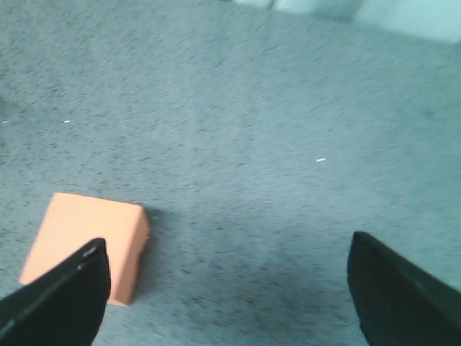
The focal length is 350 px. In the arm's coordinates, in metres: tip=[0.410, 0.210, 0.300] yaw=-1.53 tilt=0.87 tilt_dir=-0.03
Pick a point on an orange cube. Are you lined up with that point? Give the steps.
Orange cube: pixel (75, 219)
Spot straight below the gripper: (219, 321)
Gap right in the image ≈ -0.097 m
Gap up in the image ≈ 0.056 m
Image right, in the arm's axes = (cos(yaw), sin(yaw)) = (cos(-1.53), sin(-1.53)) = (0.041, -0.999)
Image up, in the arm's axes = (-sin(yaw), cos(yaw)) = (0.999, 0.041)
Move = gap right × image right + gap up × image up = -0.097 × (0.041, -0.999) + 0.056 × (0.999, 0.041) = (0.052, 0.099) m
New position = tip + move = (0.410, 0.210) + (0.052, 0.099) = (0.462, 0.309) m
Distance to move = √(0.052² + 0.099²) = 0.112 m
Lined up (within 0.02 m)? 0.112 ≥ 0.02, so no
